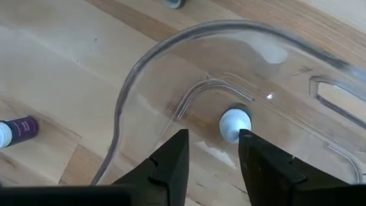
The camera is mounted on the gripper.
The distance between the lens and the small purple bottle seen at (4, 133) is 145 millimetres.
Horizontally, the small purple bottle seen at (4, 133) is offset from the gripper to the left.
